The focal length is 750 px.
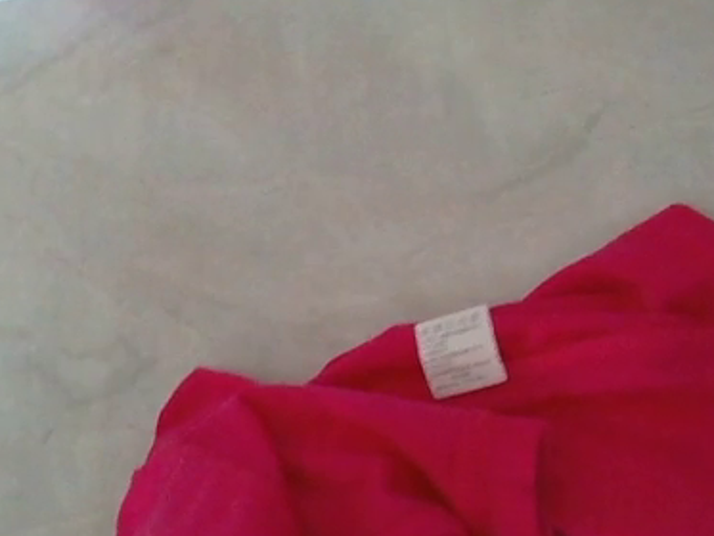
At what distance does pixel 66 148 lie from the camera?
1.514 ft

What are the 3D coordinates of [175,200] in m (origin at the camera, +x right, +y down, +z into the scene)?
(-0.098, -0.036, 0.410)

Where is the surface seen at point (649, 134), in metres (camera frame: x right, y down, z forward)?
(0.116, -0.052, 0.303)

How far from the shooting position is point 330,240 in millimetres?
358

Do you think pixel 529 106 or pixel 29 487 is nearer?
pixel 529 106

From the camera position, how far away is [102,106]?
0.456 metres

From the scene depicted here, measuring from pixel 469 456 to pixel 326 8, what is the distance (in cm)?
25.0

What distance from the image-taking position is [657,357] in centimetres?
25.7

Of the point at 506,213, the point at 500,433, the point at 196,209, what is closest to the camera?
the point at 500,433

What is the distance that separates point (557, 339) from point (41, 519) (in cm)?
29.4

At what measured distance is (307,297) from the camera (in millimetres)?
355

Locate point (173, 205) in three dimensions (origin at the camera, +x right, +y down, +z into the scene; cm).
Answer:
(-9.9, -3.3, 41.0)

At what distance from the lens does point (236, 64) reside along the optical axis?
41.5 centimetres

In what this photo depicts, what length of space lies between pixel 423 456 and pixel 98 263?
0.248 m

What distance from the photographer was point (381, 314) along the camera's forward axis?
0.335 meters

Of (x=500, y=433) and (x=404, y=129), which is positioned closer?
(x=500, y=433)

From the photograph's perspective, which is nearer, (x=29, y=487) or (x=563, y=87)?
(x=563, y=87)

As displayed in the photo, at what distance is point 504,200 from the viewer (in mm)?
324

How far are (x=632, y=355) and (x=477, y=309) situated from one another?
0.059m

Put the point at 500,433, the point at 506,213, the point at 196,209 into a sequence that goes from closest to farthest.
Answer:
1. the point at 500,433
2. the point at 506,213
3. the point at 196,209

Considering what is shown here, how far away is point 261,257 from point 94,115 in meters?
0.161

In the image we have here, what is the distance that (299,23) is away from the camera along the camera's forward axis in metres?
0.401

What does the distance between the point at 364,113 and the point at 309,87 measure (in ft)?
0.125
